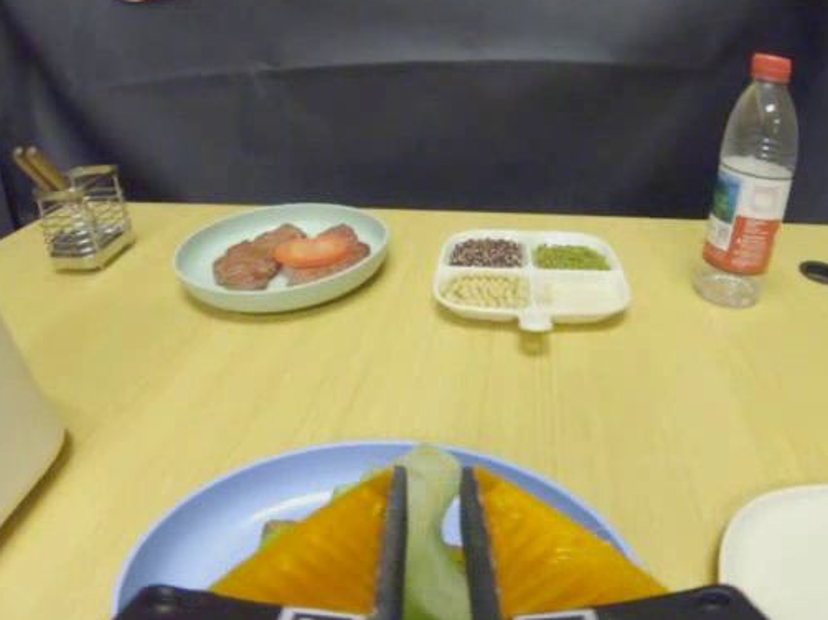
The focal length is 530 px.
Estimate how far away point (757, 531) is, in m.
0.19
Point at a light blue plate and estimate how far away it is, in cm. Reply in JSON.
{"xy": [200, 541], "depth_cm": 17.9}
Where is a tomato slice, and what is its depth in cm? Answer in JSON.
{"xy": [302, 253], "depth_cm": 47.9}
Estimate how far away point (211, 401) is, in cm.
30.5
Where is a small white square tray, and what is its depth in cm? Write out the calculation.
Position in the image: (574, 294)
Edge pixels: (434, 277), (627, 283)
Size in pixels = √((627 - 434)² + (283 - 277)²) = 193 px
Physical size ≈ 16.6 cm
Distance from the camera = focal length × physical size / size in pixels = 530 × 16.6 / 193 = 45.6 cm
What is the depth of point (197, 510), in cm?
19.1
